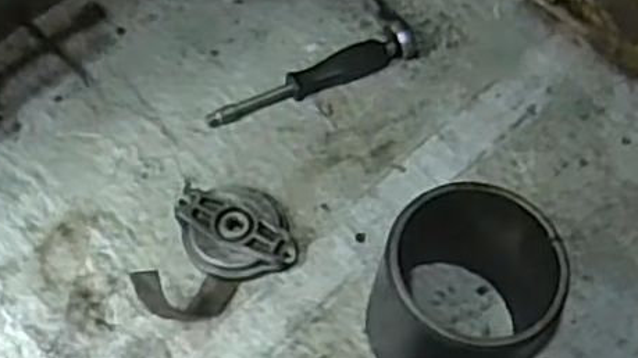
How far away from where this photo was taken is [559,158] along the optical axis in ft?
2.343

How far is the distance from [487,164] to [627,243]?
11.8 centimetres

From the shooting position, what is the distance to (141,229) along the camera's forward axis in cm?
66.3

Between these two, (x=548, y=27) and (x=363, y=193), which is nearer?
(x=363, y=193)

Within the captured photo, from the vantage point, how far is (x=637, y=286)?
66.7 centimetres

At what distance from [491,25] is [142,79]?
11.56 inches

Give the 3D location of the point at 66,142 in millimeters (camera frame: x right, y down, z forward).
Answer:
(-192, -28, 695)

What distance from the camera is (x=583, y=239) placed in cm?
68.2

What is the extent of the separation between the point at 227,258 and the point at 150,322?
0.224 ft

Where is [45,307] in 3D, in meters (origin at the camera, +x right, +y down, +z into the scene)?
(-0.189, 0.089, 0.630)

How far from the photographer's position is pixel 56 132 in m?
0.698

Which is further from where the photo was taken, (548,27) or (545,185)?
(548,27)

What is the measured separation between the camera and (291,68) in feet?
2.441

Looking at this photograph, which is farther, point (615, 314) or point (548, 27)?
point (548, 27)

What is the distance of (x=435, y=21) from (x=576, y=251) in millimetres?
228

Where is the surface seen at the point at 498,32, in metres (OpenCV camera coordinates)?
(0.151, -0.123, 0.772)

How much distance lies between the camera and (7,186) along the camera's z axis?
0.673 m

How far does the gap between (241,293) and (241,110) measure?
151 millimetres

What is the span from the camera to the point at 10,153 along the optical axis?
68.7cm

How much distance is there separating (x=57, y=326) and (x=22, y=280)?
0.143ft

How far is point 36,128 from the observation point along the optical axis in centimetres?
69.8
